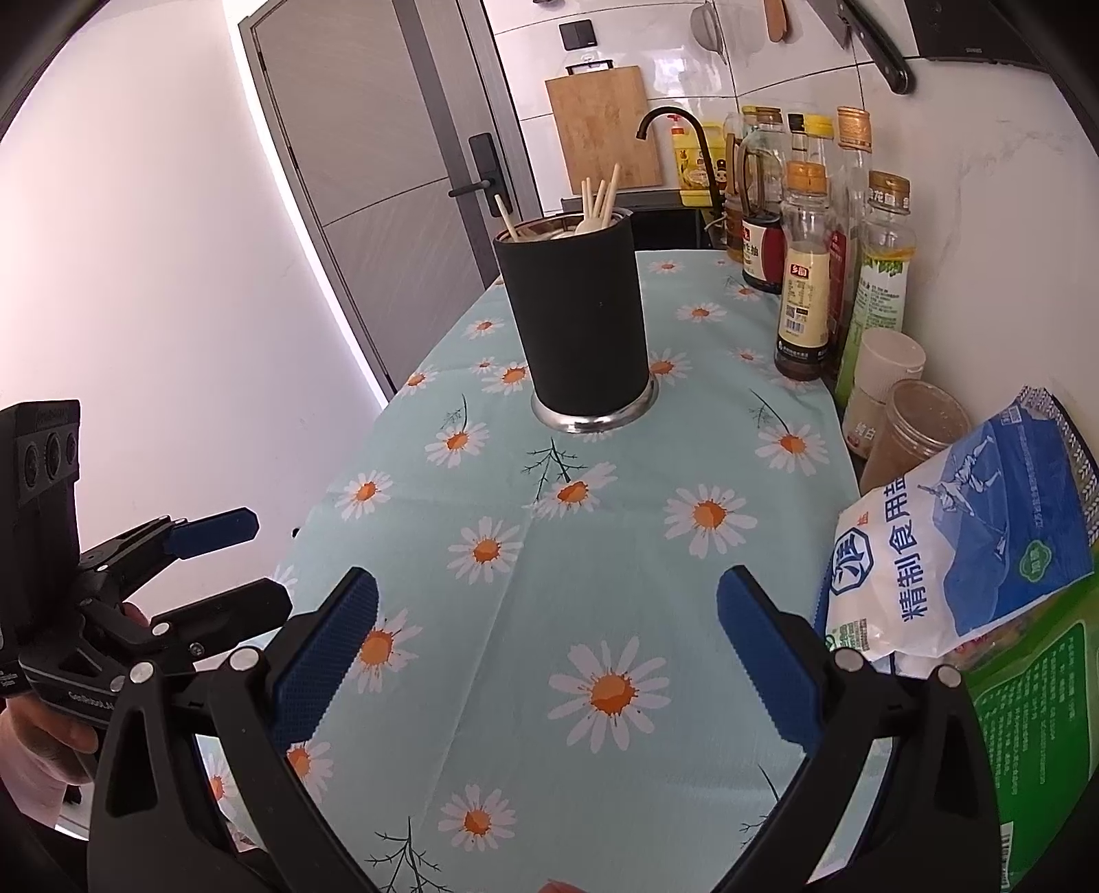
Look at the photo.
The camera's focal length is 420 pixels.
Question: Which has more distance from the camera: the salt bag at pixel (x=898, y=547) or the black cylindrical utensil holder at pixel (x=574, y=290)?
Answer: black cylindrical utensil holder

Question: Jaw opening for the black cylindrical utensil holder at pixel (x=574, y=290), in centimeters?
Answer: 9.9

